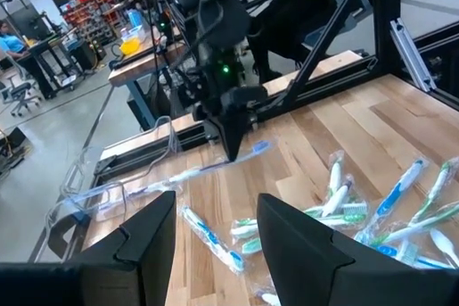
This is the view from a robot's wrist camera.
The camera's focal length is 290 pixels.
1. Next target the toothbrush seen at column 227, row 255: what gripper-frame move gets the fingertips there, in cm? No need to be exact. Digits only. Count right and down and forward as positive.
4, 23, 26
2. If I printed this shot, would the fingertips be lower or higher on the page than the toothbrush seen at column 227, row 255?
higher
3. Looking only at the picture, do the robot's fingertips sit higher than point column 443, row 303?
yes
